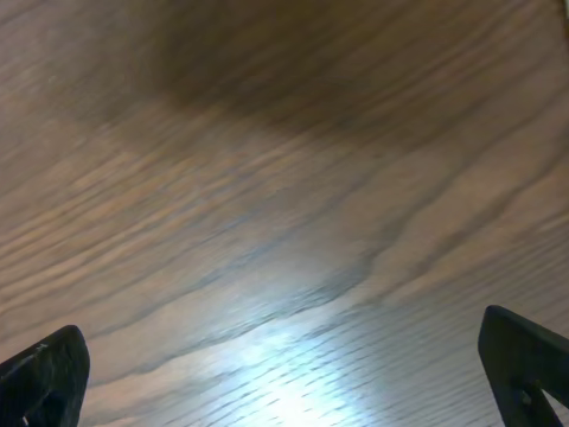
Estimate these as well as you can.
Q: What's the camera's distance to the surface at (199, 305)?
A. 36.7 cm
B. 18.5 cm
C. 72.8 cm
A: B
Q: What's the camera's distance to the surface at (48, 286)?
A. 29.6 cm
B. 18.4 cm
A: B
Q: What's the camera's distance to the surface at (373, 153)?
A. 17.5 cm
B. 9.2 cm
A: A
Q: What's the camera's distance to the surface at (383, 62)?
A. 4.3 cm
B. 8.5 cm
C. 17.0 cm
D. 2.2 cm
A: C
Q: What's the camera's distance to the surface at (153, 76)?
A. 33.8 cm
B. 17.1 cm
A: B
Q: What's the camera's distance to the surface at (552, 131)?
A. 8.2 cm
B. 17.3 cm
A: B
